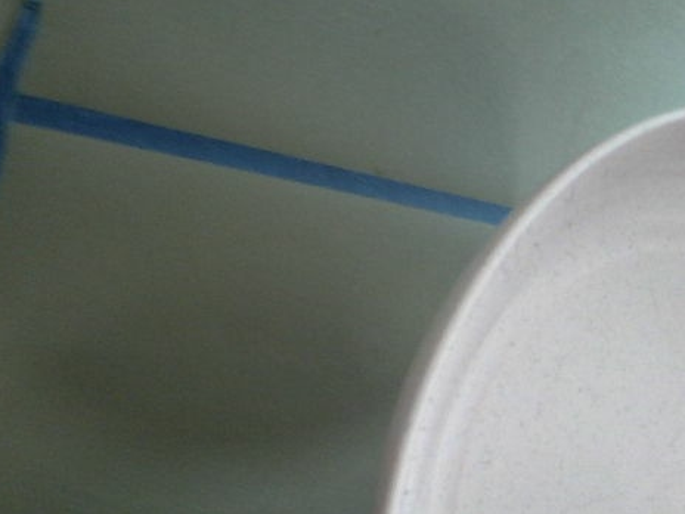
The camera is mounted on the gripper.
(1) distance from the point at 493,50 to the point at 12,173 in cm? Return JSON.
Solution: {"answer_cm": 21.5}
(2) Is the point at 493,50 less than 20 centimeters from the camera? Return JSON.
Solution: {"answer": false}
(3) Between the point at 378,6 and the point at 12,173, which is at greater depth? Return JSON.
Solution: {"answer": "point at 378,6"}
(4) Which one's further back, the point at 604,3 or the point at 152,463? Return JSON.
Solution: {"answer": "point at 604,3"}
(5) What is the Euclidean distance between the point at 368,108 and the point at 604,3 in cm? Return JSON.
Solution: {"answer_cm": 15.0}
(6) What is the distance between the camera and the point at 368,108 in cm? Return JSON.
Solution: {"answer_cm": 29.3}
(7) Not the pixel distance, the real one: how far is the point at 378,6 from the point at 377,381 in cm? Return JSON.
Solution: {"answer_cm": 16.3}
